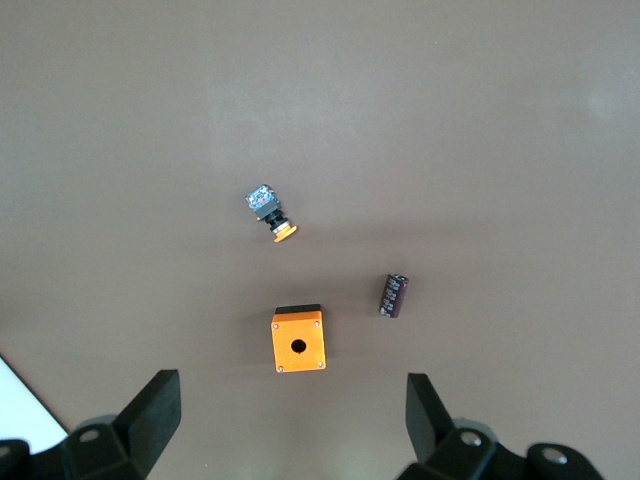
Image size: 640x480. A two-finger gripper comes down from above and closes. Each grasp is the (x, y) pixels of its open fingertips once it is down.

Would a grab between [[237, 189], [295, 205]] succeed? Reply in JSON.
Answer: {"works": true}

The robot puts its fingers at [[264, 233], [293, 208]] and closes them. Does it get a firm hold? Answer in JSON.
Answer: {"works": true}

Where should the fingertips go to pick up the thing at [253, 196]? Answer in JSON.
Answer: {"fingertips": [[257, 222], [288, 200]]}

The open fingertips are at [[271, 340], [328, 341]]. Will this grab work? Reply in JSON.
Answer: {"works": true}

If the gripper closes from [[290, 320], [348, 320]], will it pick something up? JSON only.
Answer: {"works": false, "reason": "finger_hits_object"}

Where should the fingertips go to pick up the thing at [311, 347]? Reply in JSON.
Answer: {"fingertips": [[269, 339], [329, 334]]}

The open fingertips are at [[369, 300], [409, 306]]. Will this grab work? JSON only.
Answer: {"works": true}

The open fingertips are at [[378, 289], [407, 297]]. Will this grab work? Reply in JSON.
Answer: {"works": true}

